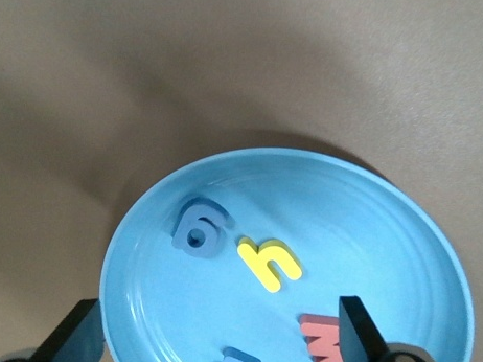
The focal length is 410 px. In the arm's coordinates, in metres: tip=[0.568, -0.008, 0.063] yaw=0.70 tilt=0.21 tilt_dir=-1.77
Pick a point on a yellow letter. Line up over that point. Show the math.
Yellow letter: pixel (274, 250)
Spot straight below the gripper: (244, 239)
Offset right in the picture ≈ 0.016 m
Offset up in the picture ≈ -0.004 m
Picture right, in the arm's axes = (cos(yaw), sin(yaw)) = (cos(0.70), sin(0.70)) = (0.765, 0.644)
Picture up, in the arm's axes = (-sin(yaw), cos(yaw)) = (-0.644, 0.765)
Move = offset right × picture right + offset up × picture up = 0.016 × (0.765, 0.644) + (-0.004) × (-0.644, 0.765) = (0.015, 0.007) m
New position = tip + move = (0.568, -0.008) + (0.015, 0.007) = (0.583, -0.001) m
Length of the move = √(0.015² + 0.007²) = 0.017 m
Already lined up (within 0.02 m)? 0.017 < 0.02, so yes
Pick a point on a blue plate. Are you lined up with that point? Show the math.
Blue plate: pixel (177, 308)
Spot straight below the gripper: (244, 239)
Offset right in the picture ≈ -0.042 m
Offset up in the picture ≈ -0.048 m
Picture right, in the arm's axes = (cos(yaw), sin(yaw)) = (cos(0.70), sin(0.70)) = (0.765, 0.644)
Picture up, in the arm's axes = (-sin(yaw), cos(yaw)) = (-0.644, 0.765)
Move = offset right × picture right + offset up × picture up = -0.042 × (0.765, 0.644) + (-0.048) × (-0.644, 0.765) = (-0.001, -0.064) m
New position = tip + move = (0.568, -0.008) + (-0.001, -0.064) = (0.567, -0.072) m
Length of the move = √((-0.001)² + (-0.064)²) = 0.064 m
Lined up (within 0.02 m)? 0.064 ≥ 0.02, so no
